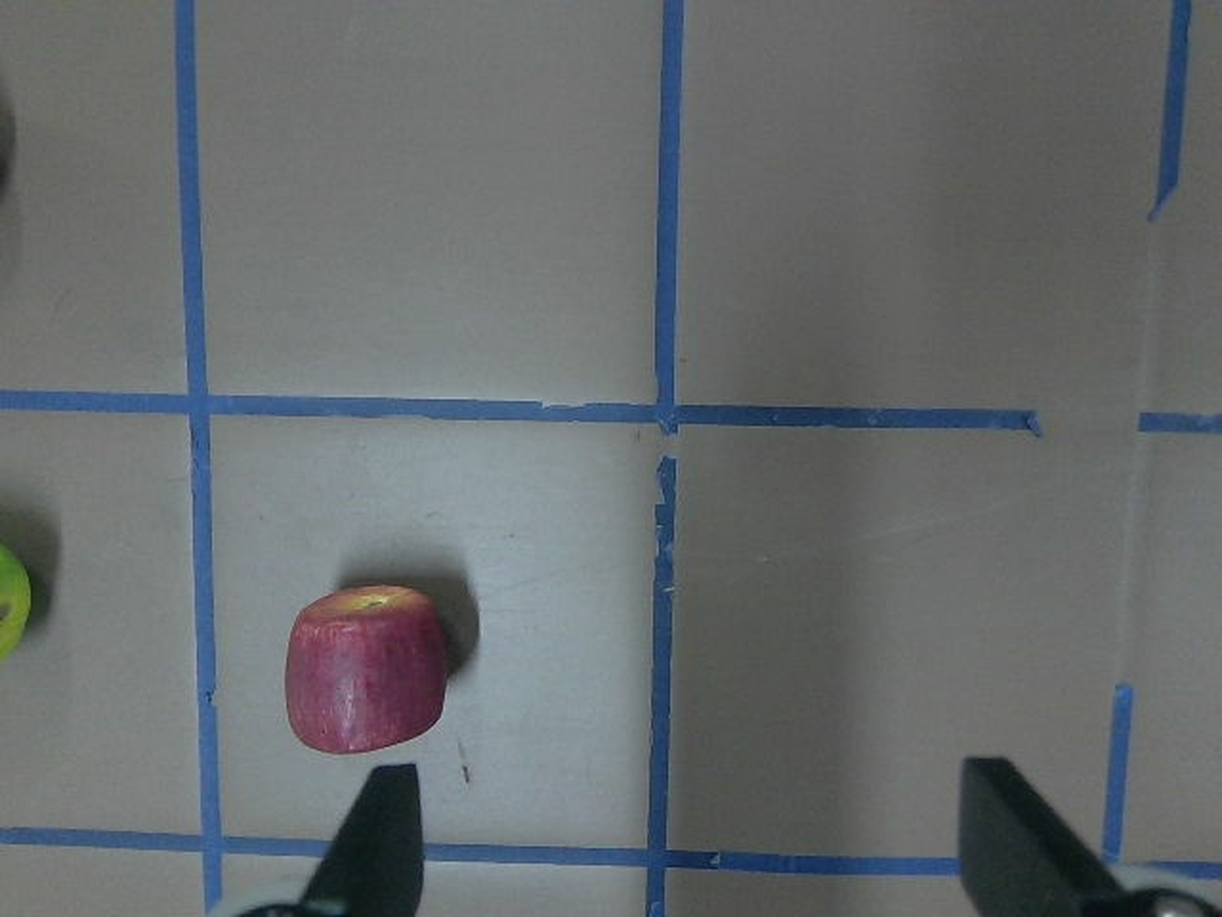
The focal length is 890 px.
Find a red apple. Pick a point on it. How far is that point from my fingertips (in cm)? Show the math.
Where the fingertips would meet: at (684, 779), depth ≈ 16.0 cm
Red apple: at (367, 648), depth ≈ 39.8 cm
Ahead = object depth - fingertip depth = 39.8 - 16.0 = 23.8 cm
Right of the fingertips ≈ -12.4 cm
Down from the fingertips ≈ 2.6 cm
Straight-line distance = √(ahead² + right² + down²) = √(23.8² + (-12.4)² + 2.6²) = 27.0 cm
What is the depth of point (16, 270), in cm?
44.6
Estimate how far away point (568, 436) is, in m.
0.450
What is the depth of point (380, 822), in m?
0.126
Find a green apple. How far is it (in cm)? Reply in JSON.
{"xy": [14, 583], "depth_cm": 44.4}
